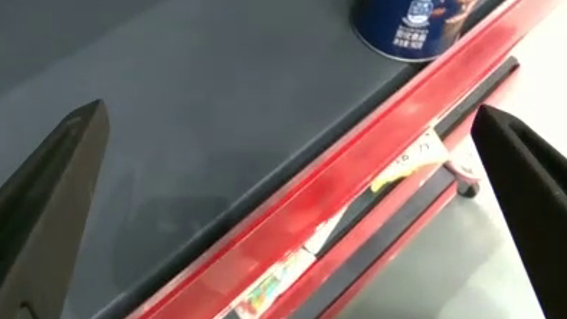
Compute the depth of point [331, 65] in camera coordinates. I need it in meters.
0.276 m.

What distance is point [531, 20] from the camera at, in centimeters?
34.4 cm.

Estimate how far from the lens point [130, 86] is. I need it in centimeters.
26.3 cm.

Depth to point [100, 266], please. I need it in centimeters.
21.3 cm.

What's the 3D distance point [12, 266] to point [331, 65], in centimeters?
22.5 cm.

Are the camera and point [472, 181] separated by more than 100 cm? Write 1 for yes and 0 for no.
1

